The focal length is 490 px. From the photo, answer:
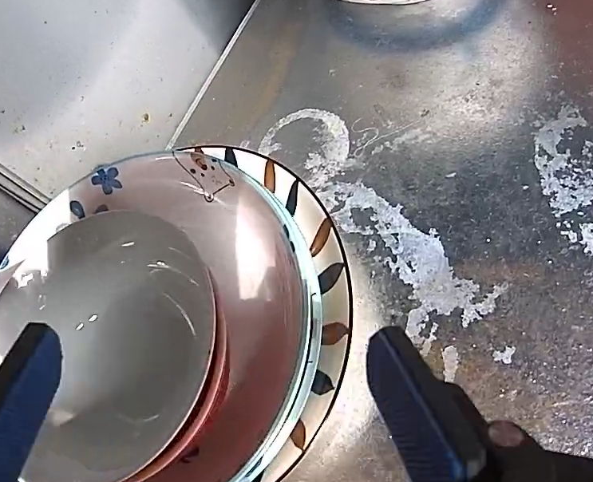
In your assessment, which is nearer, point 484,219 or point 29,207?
point 484,219

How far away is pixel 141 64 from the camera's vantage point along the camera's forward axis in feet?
1.129

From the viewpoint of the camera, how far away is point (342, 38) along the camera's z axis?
0.996 ft

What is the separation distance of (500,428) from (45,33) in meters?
0.321

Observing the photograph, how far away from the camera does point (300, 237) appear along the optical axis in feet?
0.643

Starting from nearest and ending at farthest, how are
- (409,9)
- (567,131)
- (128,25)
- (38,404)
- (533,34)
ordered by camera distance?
(38,404), (567,131), (533,34), (409,9), (128,25)

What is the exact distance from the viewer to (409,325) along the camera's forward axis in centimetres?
21.9

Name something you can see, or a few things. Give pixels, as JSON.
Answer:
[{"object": "leaf-patterned plate", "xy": [330, 280]}]

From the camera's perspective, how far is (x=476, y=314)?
209 millimetres

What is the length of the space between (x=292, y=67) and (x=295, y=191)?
11.8 cm

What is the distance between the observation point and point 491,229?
0.727 feet

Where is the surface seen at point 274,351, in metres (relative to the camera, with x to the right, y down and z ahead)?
(-0.008, 0.042, 0.183)

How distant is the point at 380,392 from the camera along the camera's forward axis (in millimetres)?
106

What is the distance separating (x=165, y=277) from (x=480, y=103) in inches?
7.38

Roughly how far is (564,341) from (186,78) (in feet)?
1.113

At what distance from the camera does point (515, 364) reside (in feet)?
0.636

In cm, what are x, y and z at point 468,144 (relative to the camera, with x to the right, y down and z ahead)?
(9.1, -4.8, 24.3)

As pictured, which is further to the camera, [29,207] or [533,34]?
[29,207]
